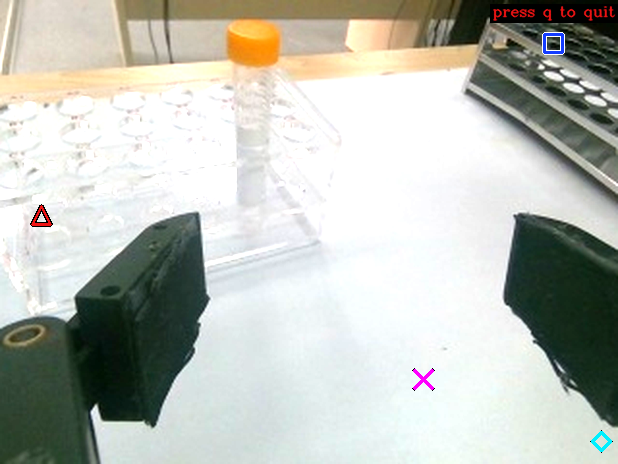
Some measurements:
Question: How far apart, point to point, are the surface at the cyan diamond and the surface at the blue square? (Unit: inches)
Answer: That's roughly 12.6 inches.

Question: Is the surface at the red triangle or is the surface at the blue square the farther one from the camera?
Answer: Probably the surface at the blue square.

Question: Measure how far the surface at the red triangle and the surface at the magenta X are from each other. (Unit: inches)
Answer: Approximately 7.3 inches.

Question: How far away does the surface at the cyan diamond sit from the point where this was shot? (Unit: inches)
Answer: 7.5 inches, roughly.

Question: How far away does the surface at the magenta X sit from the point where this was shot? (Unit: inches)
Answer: 7.9 inches from the camera.

